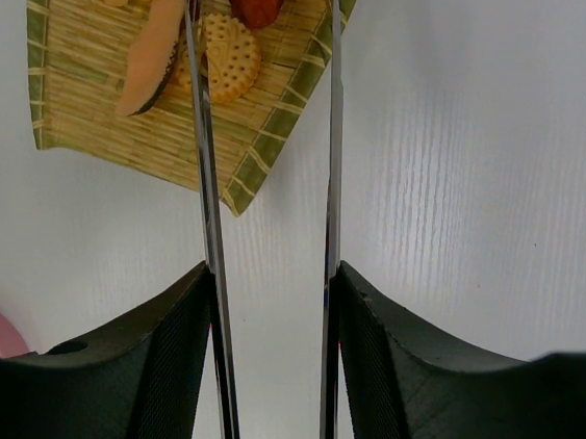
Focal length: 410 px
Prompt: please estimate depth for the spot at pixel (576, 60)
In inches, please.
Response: Roughly 8.9 in.

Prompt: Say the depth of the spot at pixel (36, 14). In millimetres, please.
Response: Roughly 205 mm.

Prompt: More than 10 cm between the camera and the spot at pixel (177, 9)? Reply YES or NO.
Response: YES.

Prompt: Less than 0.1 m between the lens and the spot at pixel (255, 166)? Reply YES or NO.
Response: NO.

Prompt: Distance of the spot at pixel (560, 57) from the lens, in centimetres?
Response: Roughly 22.6 cm.

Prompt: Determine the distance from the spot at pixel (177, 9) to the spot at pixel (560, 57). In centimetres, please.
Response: Roughly 21.0 cm.

